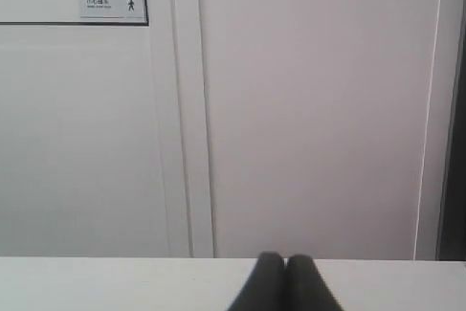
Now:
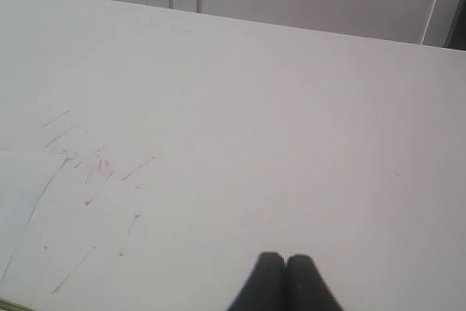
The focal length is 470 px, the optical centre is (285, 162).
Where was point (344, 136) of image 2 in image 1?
out of view
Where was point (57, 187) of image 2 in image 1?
out of view
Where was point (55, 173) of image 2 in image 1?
out of view
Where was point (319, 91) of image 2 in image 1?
out of view
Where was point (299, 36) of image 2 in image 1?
hidden
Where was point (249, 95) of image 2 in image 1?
out of view
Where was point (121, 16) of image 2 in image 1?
[159, 282]
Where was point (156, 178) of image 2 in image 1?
out of view
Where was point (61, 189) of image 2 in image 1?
out of view
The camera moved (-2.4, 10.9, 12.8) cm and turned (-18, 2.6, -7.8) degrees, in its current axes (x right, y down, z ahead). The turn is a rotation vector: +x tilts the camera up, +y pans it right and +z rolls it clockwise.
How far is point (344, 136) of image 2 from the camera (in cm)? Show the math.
Same point in image 1: out of view, so can't triangulate
Estimated depth ~ 44.5 cm
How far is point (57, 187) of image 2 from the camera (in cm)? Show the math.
Same point in image 1: out of view, so can't triangulate
Estimated depth ~ 35.4 cm
